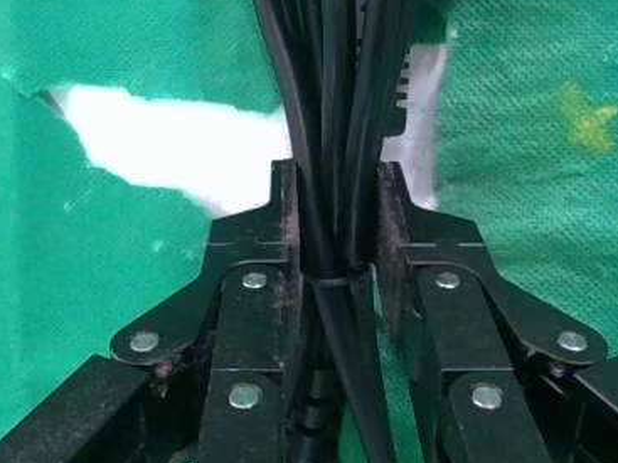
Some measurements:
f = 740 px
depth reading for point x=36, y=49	24.9 cm.
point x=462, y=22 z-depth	22.0 cm.
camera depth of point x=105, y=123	25.1 cm.
